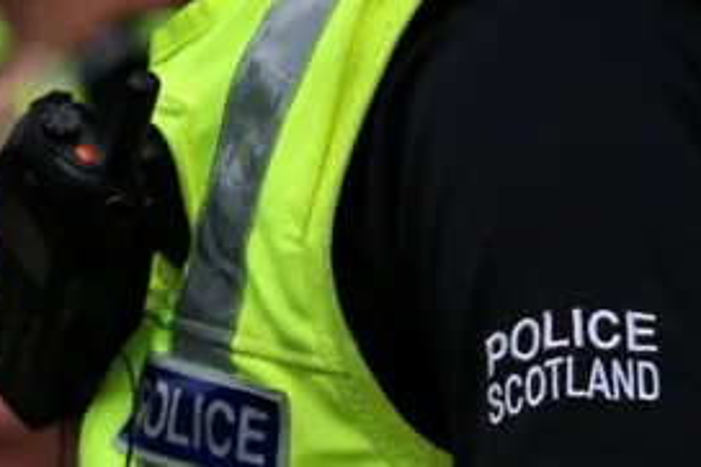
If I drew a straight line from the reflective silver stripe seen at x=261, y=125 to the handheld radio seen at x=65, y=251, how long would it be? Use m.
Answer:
About 0.14 metres.
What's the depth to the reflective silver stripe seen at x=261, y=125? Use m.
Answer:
2.27 metres from the camera.
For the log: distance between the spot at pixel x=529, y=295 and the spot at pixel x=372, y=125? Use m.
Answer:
They're about 0.15 metres apart.
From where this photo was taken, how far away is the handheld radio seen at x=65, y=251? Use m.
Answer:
2.32 metres.
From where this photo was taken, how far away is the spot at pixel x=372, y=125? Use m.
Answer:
Depth: 2.21 metres.
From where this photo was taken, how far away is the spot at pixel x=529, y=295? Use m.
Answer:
I'd estimate 2.11 metres.
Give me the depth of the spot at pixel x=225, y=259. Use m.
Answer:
2.27 metres or so.
